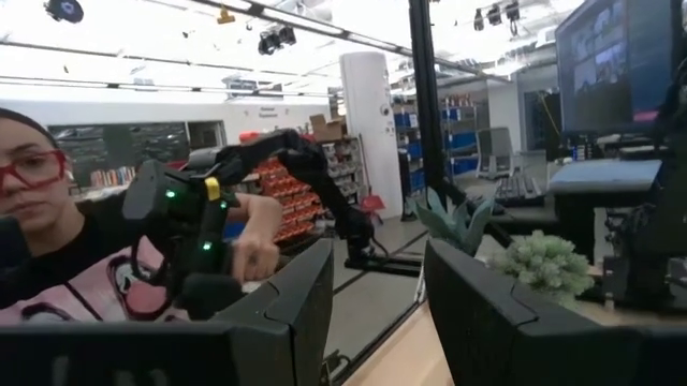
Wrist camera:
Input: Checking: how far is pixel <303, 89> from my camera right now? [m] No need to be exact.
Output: I'd say 5.7 m.
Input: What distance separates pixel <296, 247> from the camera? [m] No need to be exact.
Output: Roughly 4.8 m.
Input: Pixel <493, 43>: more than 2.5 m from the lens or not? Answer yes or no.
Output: Yes
